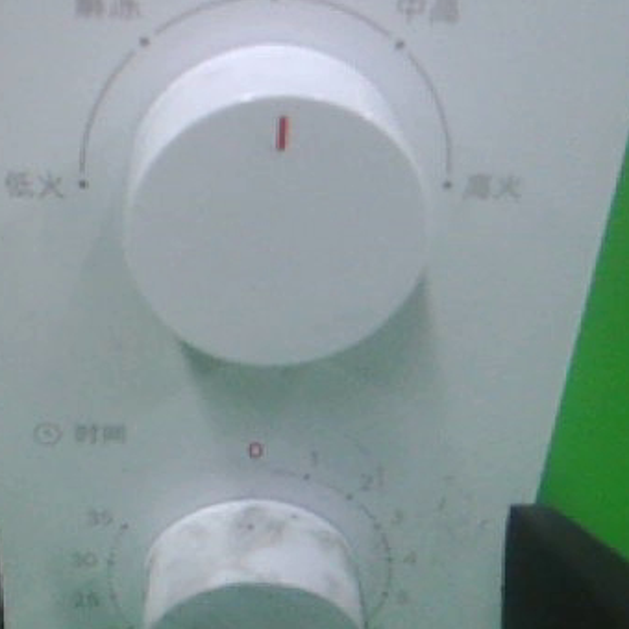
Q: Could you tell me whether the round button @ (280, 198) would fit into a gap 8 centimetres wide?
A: yes
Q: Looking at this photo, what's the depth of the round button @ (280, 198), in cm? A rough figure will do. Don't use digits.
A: eleven centimetres
